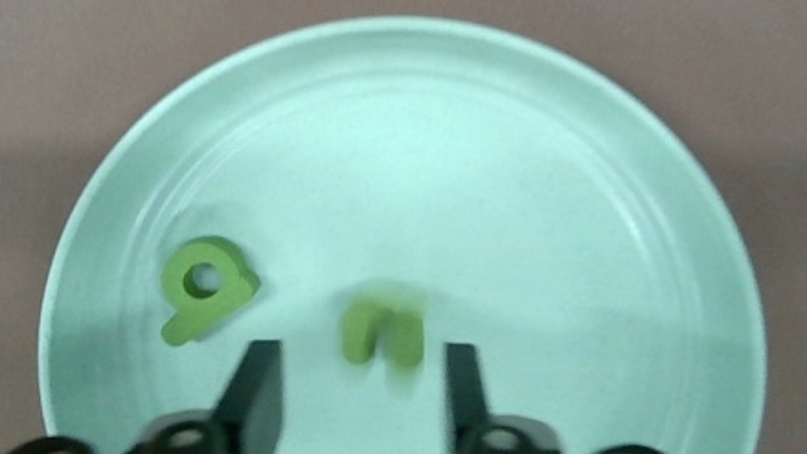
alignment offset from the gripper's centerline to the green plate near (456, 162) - Right 0.025 m, then up 0.050 m
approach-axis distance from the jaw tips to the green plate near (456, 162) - 0.045 m
